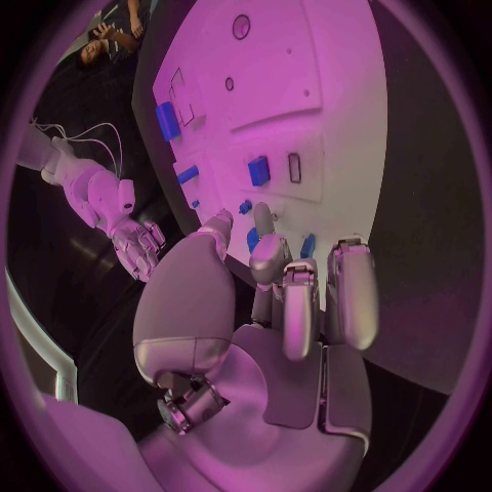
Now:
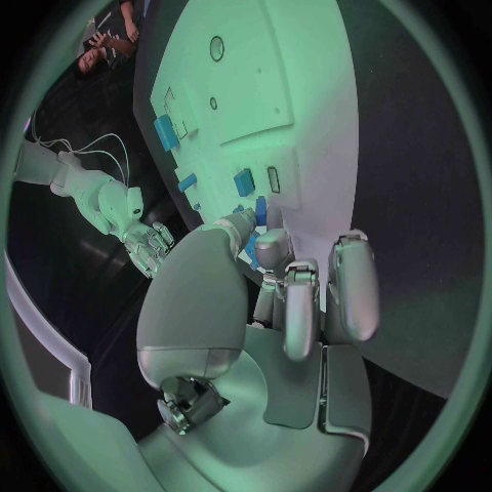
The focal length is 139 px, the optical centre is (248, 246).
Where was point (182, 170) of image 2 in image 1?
[182, 163]
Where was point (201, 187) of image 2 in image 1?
[202, 180]
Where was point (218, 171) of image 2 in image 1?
[225, 162]
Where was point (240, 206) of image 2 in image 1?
[247, 201]
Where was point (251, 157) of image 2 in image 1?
[269, 143]
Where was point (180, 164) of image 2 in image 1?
[180, 157]
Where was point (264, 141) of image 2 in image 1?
[286, 127]
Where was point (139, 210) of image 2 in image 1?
[131, 205]
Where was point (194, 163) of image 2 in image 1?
[196, 154]
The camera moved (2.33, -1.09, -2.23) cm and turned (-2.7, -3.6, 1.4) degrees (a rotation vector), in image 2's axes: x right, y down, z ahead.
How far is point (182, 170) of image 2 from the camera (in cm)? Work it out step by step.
In image 1: (182, 163)
Lens distortion: too large to triangulate
Depth by eye ≈ 27.9 cm
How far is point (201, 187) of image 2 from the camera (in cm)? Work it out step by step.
In image 1: (202, 180)
Lens distortion: too large to triangulate
Depth by eye ≈ 26.1 cm
